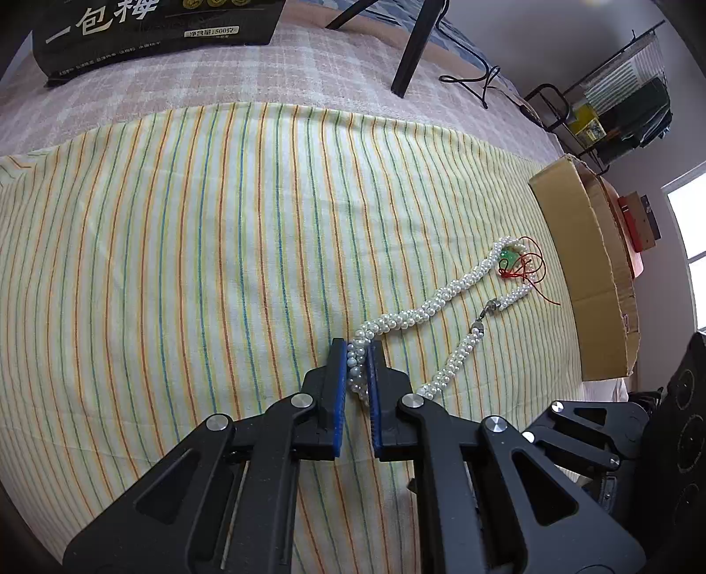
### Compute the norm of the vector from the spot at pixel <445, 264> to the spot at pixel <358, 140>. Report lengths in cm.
9.6

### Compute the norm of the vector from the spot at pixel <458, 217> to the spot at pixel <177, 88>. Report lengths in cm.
21.4

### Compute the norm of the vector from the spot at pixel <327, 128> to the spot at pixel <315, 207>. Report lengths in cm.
6.1

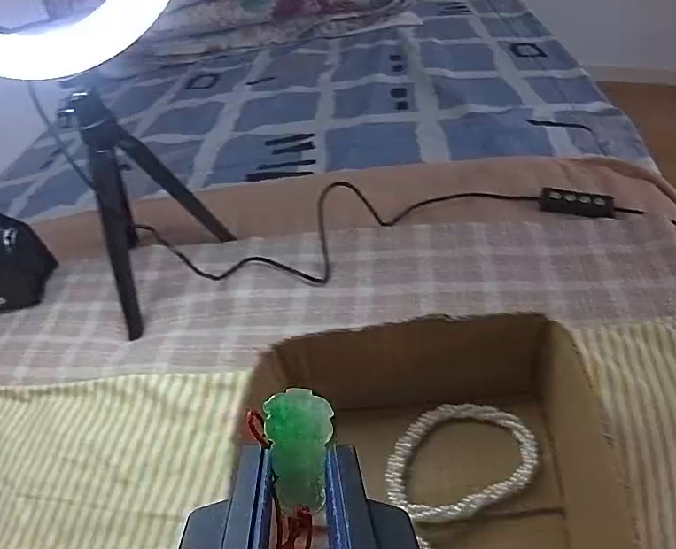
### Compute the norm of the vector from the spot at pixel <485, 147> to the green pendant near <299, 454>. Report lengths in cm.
53.6

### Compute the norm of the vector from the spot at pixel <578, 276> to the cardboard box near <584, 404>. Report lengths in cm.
17.2

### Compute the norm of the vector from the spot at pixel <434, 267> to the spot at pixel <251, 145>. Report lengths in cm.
36.7

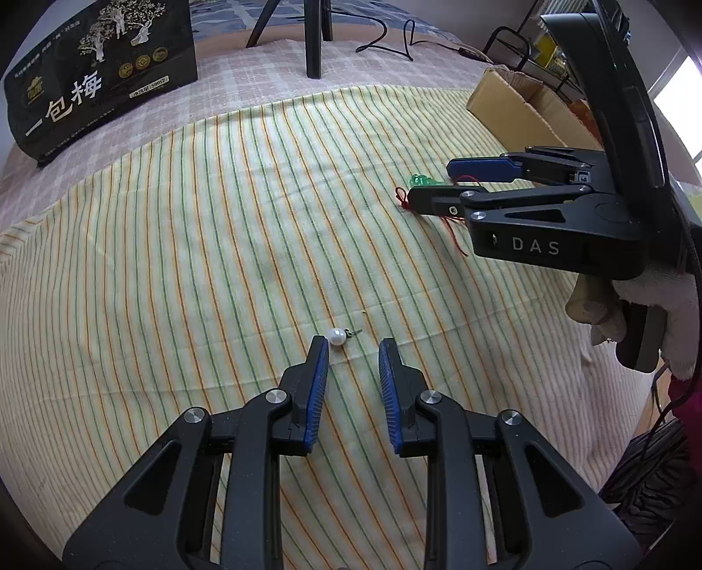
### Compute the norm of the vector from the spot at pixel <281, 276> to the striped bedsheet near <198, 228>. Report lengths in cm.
6.0

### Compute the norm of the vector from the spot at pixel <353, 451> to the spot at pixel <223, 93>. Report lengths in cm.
29.9

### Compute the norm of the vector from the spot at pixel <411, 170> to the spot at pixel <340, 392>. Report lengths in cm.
15.9

